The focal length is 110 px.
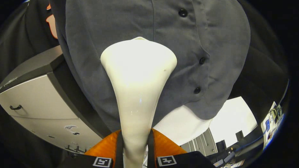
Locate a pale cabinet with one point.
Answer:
(36, 106)

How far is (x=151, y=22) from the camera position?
5.36 inches

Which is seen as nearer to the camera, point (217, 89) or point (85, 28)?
point (85, 28)

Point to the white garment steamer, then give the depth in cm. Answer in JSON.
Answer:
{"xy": [137, 74], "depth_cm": 12.4}

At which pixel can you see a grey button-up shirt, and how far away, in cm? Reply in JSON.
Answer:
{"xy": [120, 26], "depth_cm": 12.8}

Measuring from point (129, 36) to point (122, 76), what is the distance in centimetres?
7.2

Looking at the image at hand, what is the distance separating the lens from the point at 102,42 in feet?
0.439

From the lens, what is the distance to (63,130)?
258 mm

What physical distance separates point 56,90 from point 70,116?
0.335ft

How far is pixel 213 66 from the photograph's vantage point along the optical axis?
0.202m

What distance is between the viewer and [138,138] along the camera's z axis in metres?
0.111

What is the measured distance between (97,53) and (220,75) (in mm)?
269

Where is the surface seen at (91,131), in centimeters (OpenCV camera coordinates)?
(-19.2, 18.8, 28.6)

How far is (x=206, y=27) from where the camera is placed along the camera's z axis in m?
0.152

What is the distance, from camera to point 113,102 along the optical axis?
18.2 centimetres

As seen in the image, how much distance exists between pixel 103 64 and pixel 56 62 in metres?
0.095

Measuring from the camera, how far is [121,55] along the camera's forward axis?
12.9 cm

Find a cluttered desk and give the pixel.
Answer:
(236, 161)

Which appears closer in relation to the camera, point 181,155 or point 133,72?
point 181,155

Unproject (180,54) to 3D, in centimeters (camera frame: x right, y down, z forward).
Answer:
(5.5, -5.9, 17.0)

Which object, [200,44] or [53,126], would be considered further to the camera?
[53,126]
